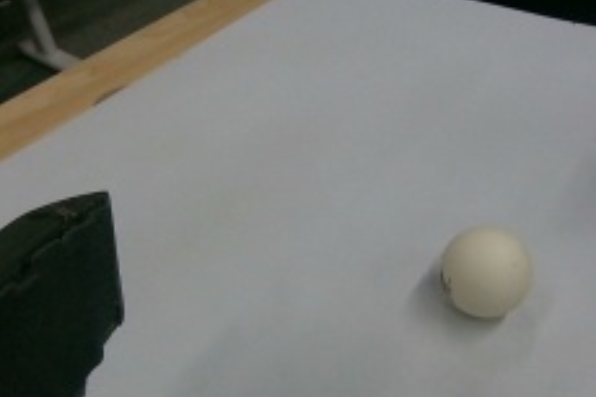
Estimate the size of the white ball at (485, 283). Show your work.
Real span: about 3.8 cm
Endpoints: (485, 227), (485, 317)
Span in pixels = 317 - 227 = 90 px
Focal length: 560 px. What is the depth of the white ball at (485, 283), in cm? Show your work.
Distance = focal length * real span / span in pixels = 560 * 3.8 / 90 = 23.6 cm
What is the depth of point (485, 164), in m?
0.335
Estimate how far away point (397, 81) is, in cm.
40.5
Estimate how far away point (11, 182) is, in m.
0.336
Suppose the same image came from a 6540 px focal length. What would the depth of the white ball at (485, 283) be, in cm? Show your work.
Distance = focal length * real span / span in pixels = 6540 * 3.8 / 90 = 276.1 cm
